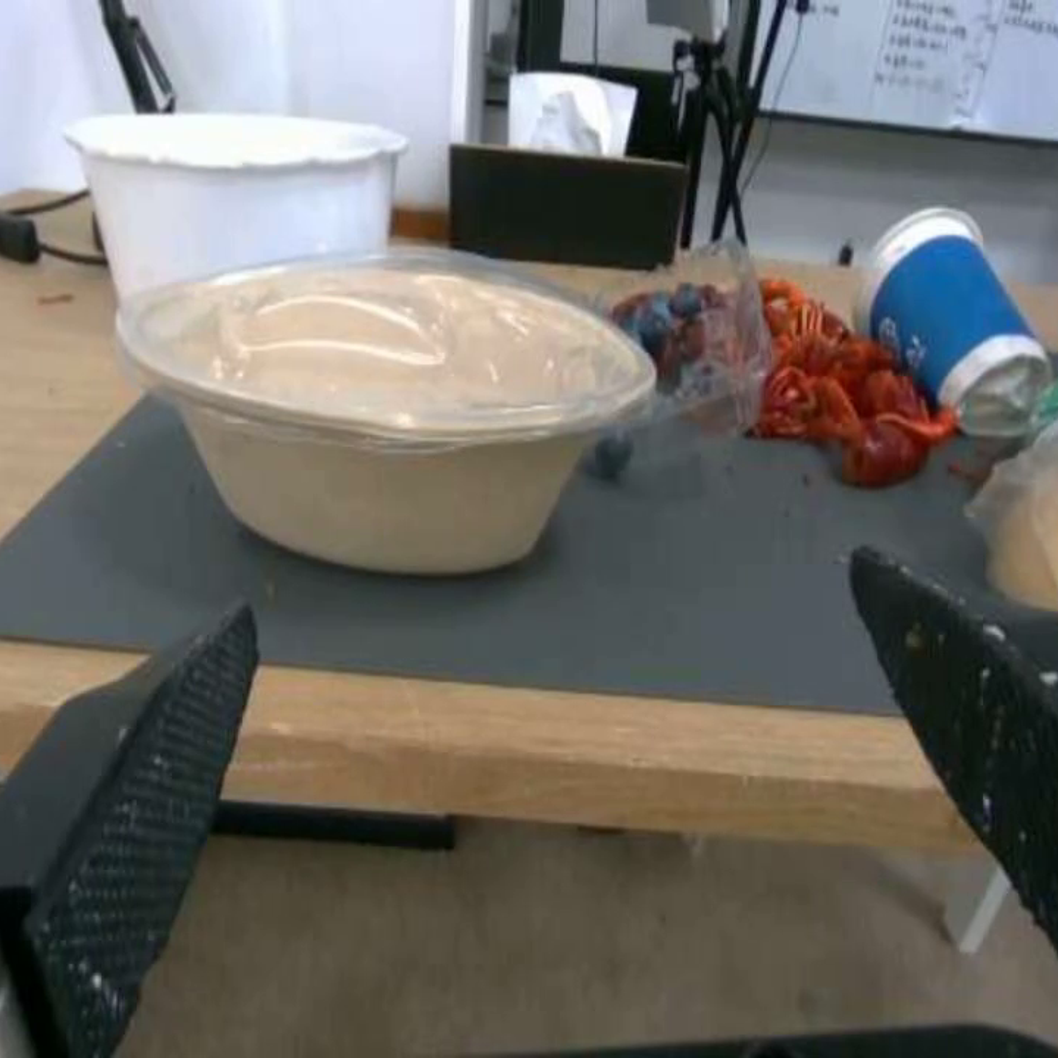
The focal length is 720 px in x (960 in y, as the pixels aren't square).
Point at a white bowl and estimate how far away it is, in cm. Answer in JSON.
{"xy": [197, 193], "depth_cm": 42.1}
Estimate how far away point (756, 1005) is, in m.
1.008
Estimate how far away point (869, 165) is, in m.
2.522
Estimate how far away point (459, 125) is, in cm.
74.3
